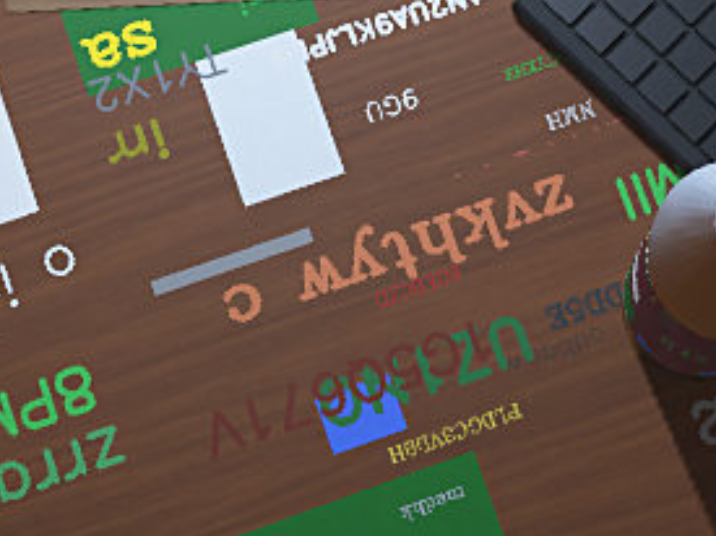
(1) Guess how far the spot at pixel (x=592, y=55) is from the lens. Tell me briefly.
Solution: About 97.5 centimetres.
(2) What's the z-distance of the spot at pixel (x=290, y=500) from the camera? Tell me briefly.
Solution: I'd say 95.8 centimetres.
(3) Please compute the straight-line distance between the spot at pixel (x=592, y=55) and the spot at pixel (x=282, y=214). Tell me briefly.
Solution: Looks like 15.2 centimetres.
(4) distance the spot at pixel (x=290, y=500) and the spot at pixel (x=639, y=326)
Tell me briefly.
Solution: About 16.6 centimetres.
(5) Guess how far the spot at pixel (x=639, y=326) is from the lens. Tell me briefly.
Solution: Around 92.6 centimetres.
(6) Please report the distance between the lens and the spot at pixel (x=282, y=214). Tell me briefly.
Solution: Its depth is about 98.0 centimetres.
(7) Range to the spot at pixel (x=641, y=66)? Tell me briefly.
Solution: It's about 97.0 centimetres away.
